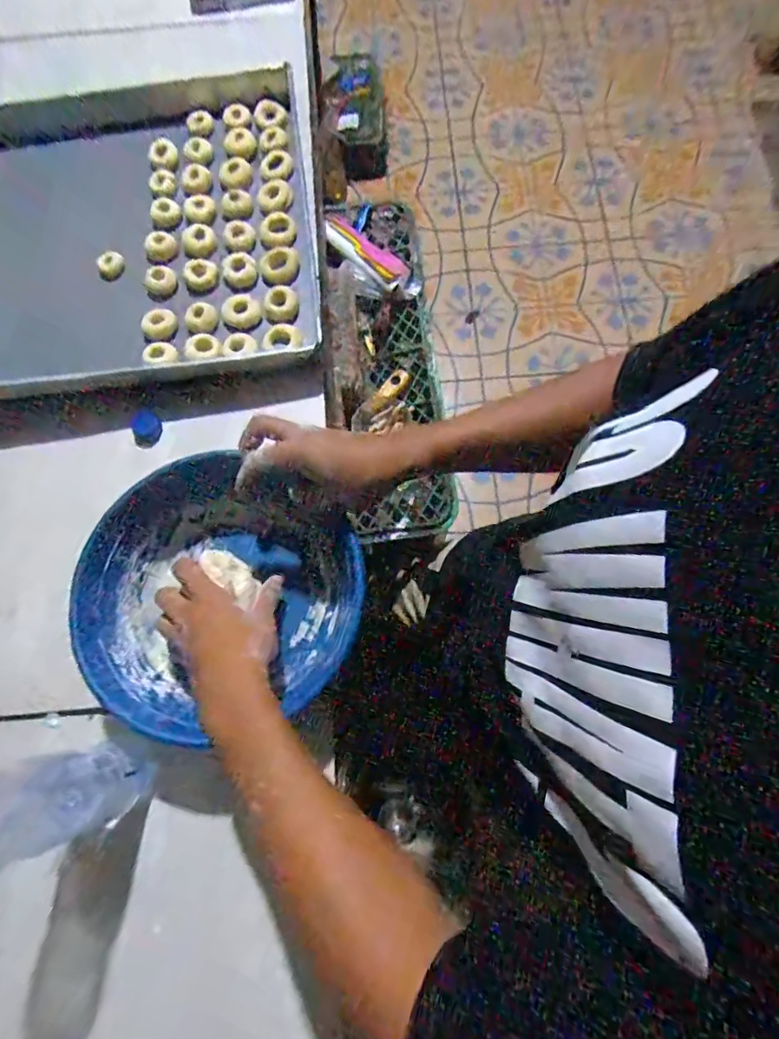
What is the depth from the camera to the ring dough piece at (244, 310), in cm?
61.5
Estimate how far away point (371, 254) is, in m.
0.802
